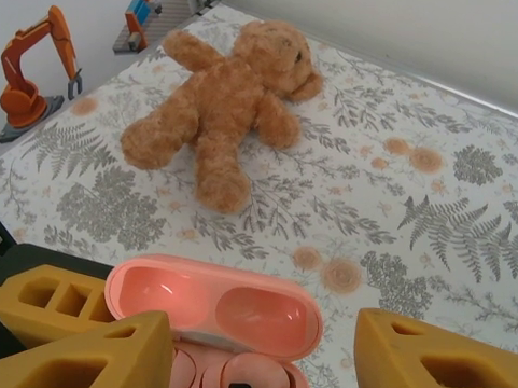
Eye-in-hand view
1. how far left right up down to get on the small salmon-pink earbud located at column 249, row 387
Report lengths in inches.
0.1 inches left, 0.9 inches down.
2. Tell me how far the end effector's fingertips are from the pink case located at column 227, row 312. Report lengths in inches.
1.0 inches.
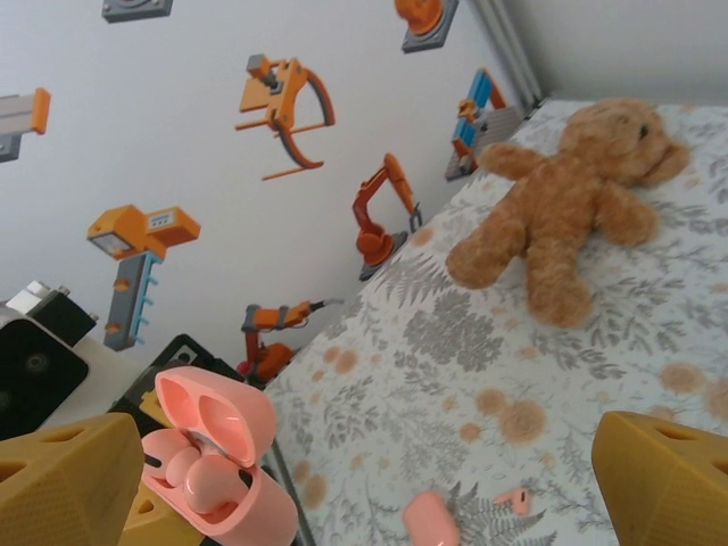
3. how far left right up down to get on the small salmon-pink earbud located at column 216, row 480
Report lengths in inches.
1.6 inches left, 1.3 inches down.
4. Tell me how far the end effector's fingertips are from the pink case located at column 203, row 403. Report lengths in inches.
2.6 inches.
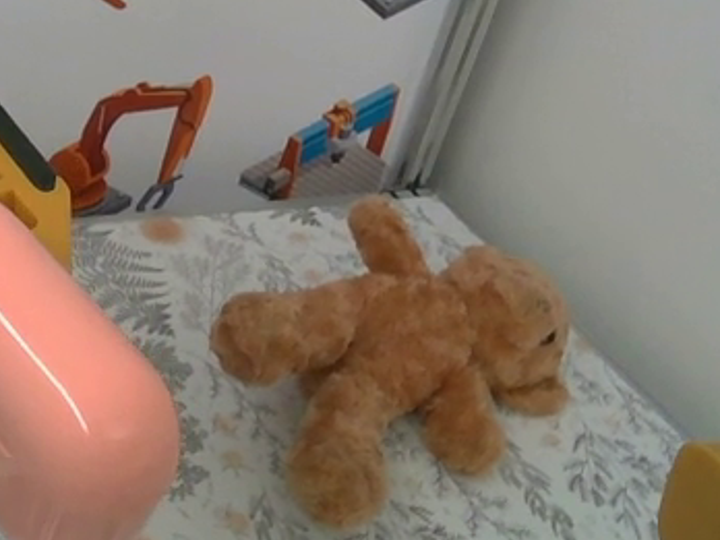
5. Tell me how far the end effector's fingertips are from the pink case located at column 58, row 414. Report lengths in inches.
1.1 inches.
